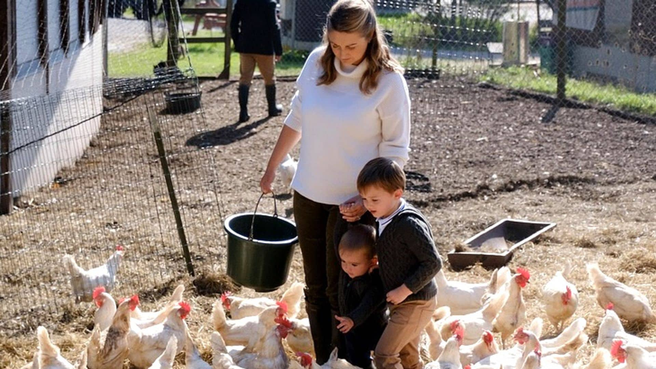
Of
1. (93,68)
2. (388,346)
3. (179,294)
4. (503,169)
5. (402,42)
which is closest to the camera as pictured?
(388,346)

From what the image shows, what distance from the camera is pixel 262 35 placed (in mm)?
11312

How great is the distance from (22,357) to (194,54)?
52.0 feet

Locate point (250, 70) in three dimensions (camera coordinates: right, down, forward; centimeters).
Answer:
(-102, -150, 1150)

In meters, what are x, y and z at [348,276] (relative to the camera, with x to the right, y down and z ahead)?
(0.09, 0.40, 3.83)

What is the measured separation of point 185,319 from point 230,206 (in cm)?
245

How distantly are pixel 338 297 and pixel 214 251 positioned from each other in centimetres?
253

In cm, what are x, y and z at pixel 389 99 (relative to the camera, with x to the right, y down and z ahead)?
(26, -35, 365)

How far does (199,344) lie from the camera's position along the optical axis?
4711 mm

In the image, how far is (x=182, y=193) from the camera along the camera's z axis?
791 centimetres

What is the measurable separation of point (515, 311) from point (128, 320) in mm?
2079

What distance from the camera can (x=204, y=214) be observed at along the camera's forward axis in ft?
23.9

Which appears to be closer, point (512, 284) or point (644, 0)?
point (512, 284)

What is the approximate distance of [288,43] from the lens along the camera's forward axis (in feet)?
62.2

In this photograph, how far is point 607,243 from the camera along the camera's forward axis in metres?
6.70

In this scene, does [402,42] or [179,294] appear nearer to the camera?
[179,294]

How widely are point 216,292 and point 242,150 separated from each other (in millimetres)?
4548

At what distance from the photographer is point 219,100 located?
13.1m

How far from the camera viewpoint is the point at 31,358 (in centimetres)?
452

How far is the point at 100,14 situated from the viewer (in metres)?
12.5

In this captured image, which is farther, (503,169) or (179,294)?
(503,169)

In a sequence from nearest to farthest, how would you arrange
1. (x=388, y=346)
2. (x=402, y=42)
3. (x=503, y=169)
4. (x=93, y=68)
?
(x=388, y=346) < (x=503, y=169) < (x=93, y=68) < (x=402, y=42)

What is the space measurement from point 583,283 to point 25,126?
4.79 metres
